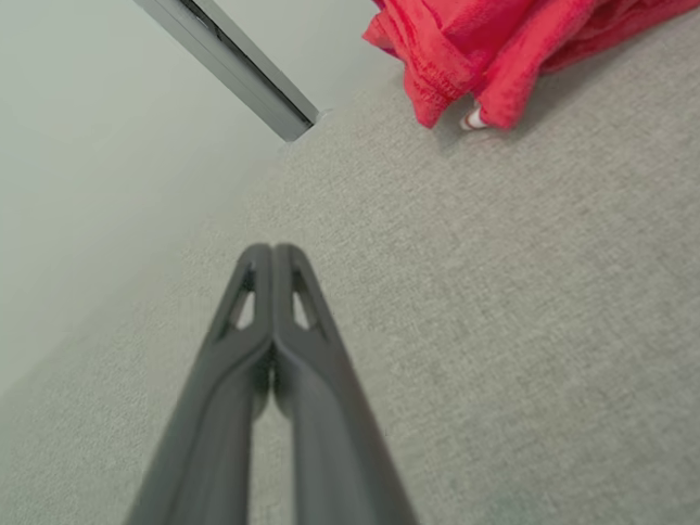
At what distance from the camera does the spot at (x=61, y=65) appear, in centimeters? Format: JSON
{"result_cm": 62.0}

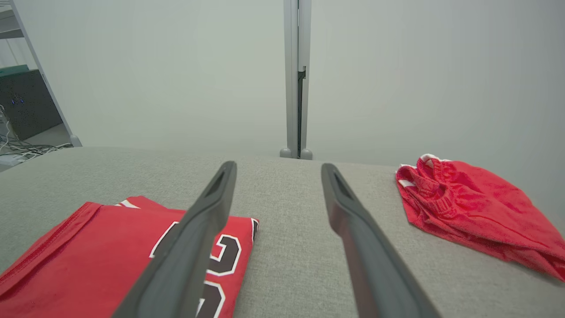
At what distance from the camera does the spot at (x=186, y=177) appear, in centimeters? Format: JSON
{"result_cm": 37.1}

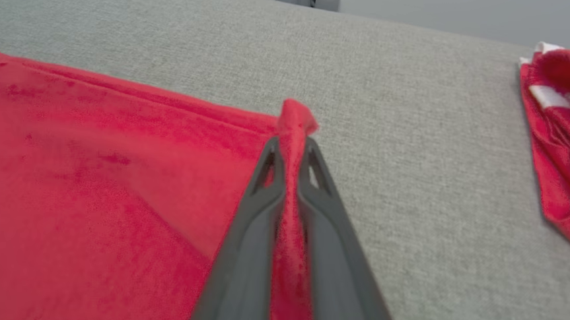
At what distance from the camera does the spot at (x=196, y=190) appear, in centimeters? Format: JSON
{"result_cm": 13.2}

